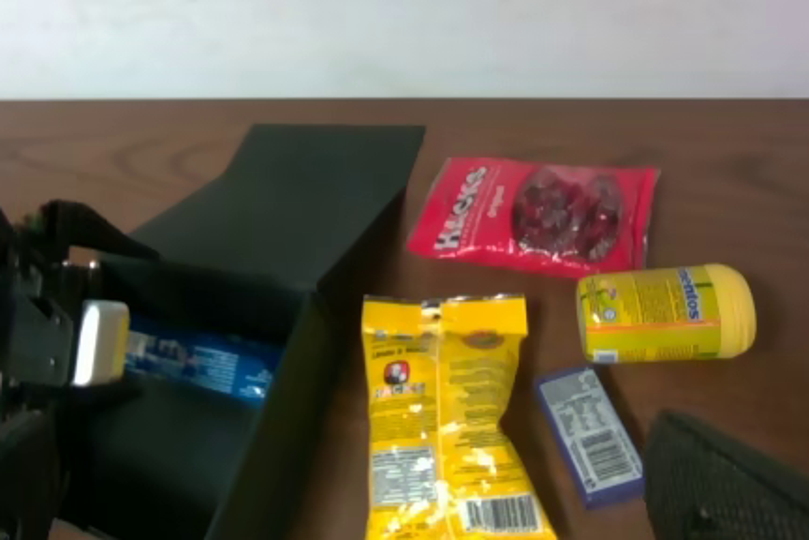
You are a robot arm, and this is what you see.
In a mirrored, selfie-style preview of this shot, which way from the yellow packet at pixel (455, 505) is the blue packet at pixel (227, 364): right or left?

Right.

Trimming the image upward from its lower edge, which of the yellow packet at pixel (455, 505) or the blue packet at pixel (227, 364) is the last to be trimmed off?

The blue packet.

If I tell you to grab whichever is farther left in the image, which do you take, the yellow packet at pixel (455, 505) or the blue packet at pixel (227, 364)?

The blue packet.

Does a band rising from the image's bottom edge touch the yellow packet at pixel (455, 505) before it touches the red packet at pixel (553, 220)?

Yes.

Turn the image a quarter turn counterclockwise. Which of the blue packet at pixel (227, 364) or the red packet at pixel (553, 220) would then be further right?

The blue packet.

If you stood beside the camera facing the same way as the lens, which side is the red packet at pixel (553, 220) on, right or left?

Right.

